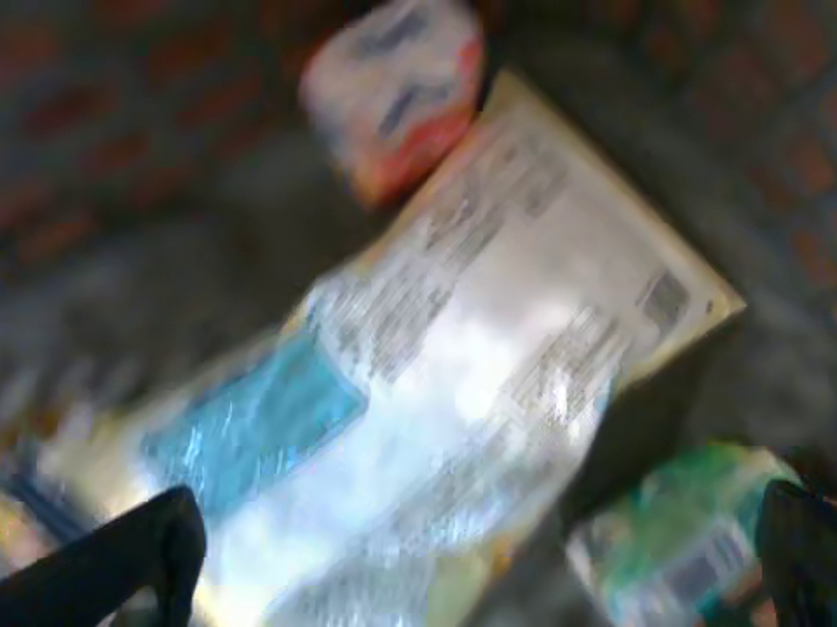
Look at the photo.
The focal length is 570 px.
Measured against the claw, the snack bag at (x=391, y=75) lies left.
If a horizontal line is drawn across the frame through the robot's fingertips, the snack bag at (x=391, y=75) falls above it.
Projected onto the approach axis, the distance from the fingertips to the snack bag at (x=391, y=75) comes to 10cm.
